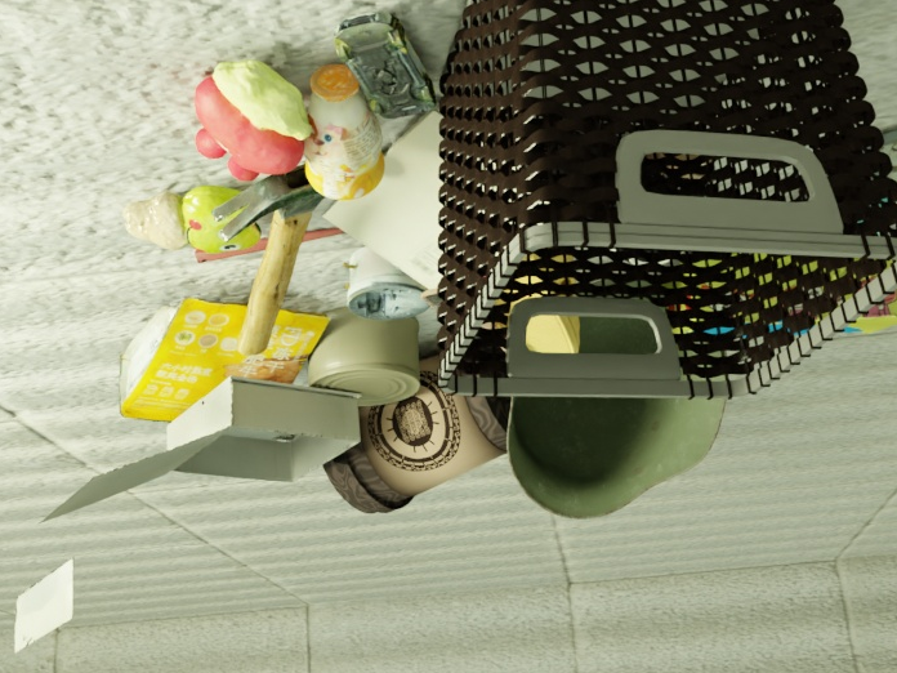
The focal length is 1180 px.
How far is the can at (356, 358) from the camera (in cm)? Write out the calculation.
Opposite edges: (308, 362), (419, 361)
Actual size ≈ 12.4 cm
Apparent size = √((419 − 308)² + (362 − 361)²) = 111 px
Distance = focal length × actual size ÷ apparent size = 1180 × 12.4 ÷ 111 = 131.8 cm
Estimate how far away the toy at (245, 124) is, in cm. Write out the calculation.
Opposite edges: (197, 117), (308, 117)
Actual size ≈ 8.2 cm
Apparent size = 308 − 197 = 111 px
Distance = focal length × actual size ÷ apparent size = 1180 × 8.2 ÷ 111 = 87.2 cm
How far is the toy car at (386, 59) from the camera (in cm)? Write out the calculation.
Opposite edges: (357, 16), (413, 117)
Actual size ≈ 8.2 cm
Apparent size = √((413 − 357)² + (117 − 16)²) = 115 px
Distance = focal length × actual size ÷ apparent size = 1180 × 8.2 ÷ 115 = 84.1 cm
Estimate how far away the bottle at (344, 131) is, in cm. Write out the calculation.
Opposite edges: (337, 63), (346, 200)
Actual size ≈ 10.5 cm
Apparent size = √((346 − 337)² + (200 − 63)²) = 137 px
Distance = focal length × actual size ÷ apparent size = 1180 × 10.5 ÷ 137 = 90.4 cm
